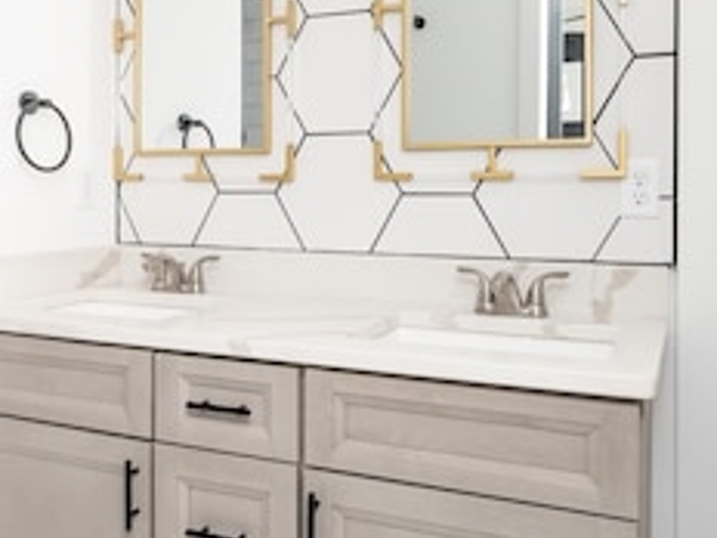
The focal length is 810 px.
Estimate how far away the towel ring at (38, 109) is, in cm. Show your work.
Opposite edges: (39, 93), (39, 174)
Actual size ≈ 20.4 cm
Size in pixels = 174 − 93 = 81 px
Depth = focal length × actual size / size in pixels = 810 × 20.4 / 81 = 204.0 cm
